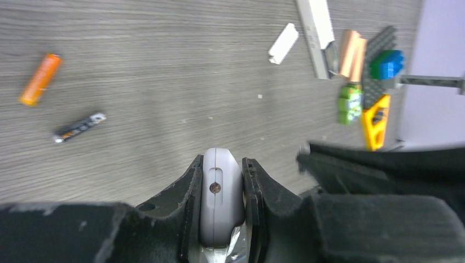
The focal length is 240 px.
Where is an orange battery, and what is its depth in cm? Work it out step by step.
Position in the image: (31, 95)
Edges: (25, 104), (56, 55)
Apparent size = √((56 - 25)² + (104 - 55)²) = 58 px
Actual size ≈ 4.4 cm
Distance = focal length · actual size / apparent size = 240 · 4.4 / 58 = 18.2 cm
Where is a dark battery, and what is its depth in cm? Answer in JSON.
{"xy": [68, 132], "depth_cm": 19.8}
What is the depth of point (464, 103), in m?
0.563
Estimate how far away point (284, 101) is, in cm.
35.4
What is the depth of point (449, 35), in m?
0.556
